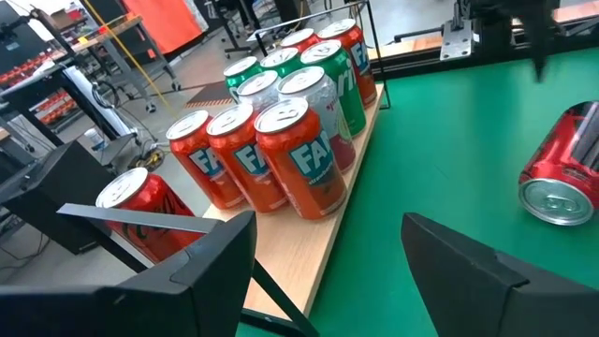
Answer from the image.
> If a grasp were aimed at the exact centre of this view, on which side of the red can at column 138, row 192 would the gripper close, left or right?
right
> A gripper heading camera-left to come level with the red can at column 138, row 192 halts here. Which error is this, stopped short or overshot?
stopped short
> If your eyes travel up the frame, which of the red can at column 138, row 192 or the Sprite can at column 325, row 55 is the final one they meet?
the Sprite can
